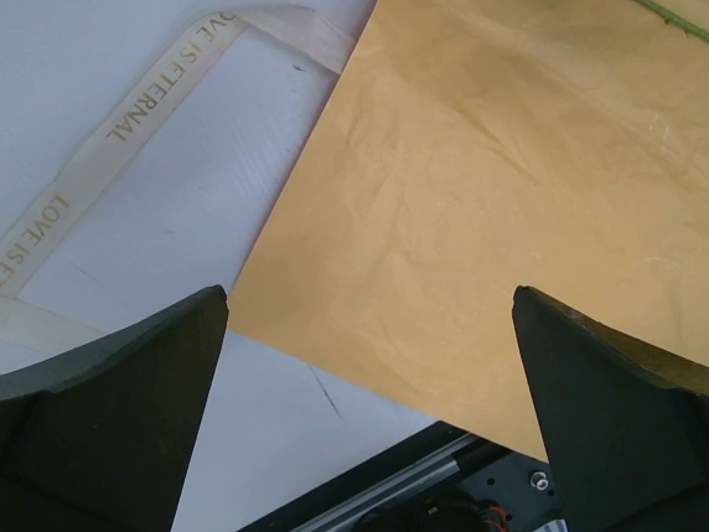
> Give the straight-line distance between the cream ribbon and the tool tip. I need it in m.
About 0.262 m straight-line.
